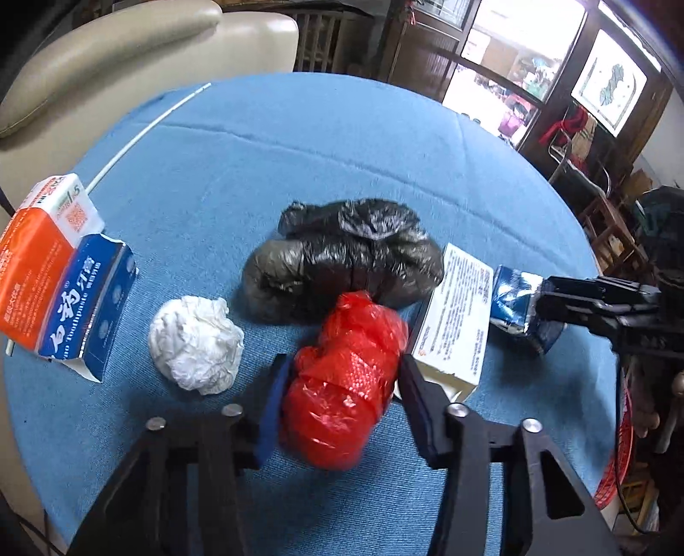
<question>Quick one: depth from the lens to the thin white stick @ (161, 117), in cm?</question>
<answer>Around 27cm.</answer>
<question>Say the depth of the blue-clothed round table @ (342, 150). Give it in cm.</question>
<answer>Around 26cm.</answer>
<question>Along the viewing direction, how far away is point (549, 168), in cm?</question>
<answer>Around 160cm.</answer>
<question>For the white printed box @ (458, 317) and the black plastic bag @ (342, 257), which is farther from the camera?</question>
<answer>The white printed box.</answer>
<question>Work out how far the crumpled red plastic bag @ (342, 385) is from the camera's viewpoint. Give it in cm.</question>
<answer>Around 9cm.</answer>
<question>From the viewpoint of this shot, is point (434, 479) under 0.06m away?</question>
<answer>No.</answer>
